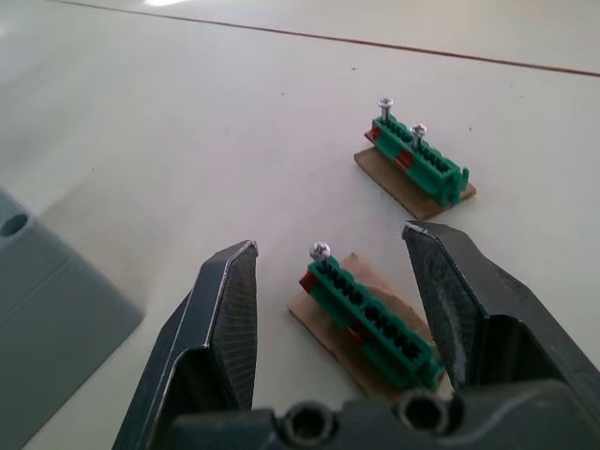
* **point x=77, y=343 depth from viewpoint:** 11.8 cm.
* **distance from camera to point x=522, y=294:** 6.6 cm.
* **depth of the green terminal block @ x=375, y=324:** 10.7 cm.
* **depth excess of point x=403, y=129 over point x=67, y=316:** 3.8 cm.
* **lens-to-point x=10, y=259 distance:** 10.0 cm.
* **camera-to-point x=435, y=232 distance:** 8.7 cm.
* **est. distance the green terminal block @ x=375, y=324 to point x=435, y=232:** 3.6 cm.
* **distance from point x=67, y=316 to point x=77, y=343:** 1.1 cm.
